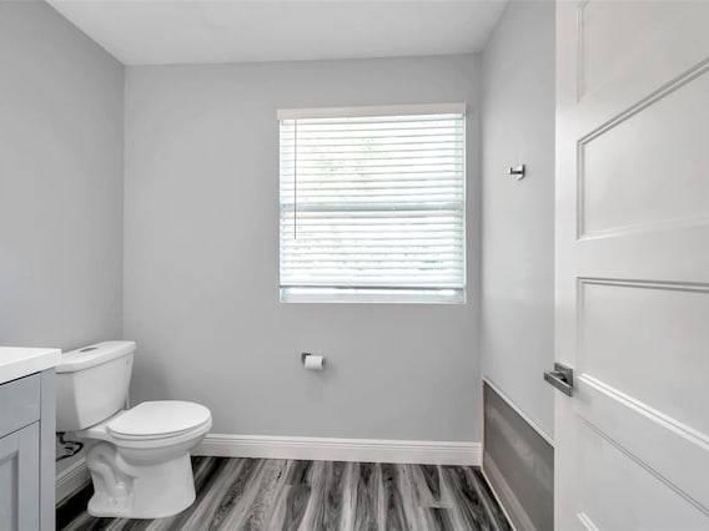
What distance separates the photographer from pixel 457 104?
2.21m

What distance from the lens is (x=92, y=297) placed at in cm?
211

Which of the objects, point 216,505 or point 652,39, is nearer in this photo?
point 652,39

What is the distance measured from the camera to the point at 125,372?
6.69 feet

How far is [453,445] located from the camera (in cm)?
224

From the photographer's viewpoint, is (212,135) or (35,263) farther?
(212,135)

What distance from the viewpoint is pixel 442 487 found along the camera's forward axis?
6.56 feet

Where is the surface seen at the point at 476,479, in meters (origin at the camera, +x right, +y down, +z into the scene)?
(0.66, 1.16, 2.08)

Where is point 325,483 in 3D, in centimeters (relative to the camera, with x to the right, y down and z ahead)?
(-16, 116, 204)

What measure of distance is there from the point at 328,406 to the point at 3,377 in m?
1.60

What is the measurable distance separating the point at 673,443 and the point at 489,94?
187 centimetres

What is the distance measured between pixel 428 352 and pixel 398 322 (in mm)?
248

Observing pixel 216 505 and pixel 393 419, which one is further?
pixel 393 419

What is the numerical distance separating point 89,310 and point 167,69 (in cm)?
150

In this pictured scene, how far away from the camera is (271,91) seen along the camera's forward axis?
2301 millimetres

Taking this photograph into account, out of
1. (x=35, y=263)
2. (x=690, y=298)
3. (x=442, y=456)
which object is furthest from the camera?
(x=442, y=456)

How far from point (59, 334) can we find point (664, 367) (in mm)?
2332

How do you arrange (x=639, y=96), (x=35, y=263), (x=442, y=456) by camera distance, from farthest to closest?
(x=442, y=456) → (x=35, y=263) → (x=639, y=96)

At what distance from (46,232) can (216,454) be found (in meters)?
1.53

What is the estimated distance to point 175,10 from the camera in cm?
185

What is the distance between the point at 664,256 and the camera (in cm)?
62

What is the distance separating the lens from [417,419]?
2.26 m

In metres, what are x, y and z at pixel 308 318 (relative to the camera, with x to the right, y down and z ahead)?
(-0.27, 0.32, 2.30)
